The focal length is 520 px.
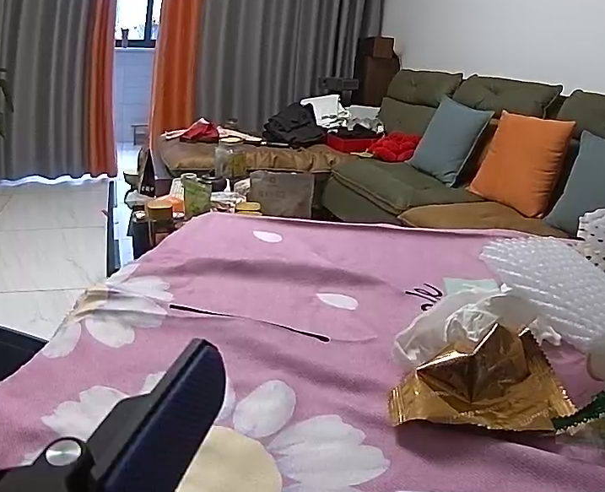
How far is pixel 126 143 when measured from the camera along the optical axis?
3950mm

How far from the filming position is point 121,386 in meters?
0.294

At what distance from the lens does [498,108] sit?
2.353 m

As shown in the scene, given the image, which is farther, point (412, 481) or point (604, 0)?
point (604, 0)

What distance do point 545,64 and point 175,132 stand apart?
2178 mm

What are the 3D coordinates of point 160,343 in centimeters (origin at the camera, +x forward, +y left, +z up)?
(34.2, 9.9, -6.7)

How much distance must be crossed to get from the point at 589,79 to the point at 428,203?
1.026 m

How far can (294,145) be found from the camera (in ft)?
9.637

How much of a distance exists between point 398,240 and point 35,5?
3.802 metres

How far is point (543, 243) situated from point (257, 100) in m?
3.860

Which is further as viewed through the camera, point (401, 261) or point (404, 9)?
point (404, 9)

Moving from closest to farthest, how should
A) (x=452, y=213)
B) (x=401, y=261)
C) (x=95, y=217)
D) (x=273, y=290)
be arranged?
(x=273, y=290) < (x=401, y=261) < (x=452, y=213) < (x=95, y=217)

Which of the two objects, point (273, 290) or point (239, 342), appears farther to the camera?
point (273, 290)

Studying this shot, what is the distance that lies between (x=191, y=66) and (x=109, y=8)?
0.799 m

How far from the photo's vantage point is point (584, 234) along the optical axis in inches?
13.23

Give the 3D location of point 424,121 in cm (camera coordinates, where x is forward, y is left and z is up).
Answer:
(292.9, -70.4, 73.5)

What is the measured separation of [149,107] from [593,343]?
4051 millimetres

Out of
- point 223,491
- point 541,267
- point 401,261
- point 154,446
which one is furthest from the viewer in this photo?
point 401,261

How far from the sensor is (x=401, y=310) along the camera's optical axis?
0.410m

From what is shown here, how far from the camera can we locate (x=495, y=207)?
6.535 ft

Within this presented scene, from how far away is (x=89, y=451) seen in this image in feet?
0.274

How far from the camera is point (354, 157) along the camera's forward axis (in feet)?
8.889

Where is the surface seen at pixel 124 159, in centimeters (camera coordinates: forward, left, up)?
(390.8, 143.3, 64.2)
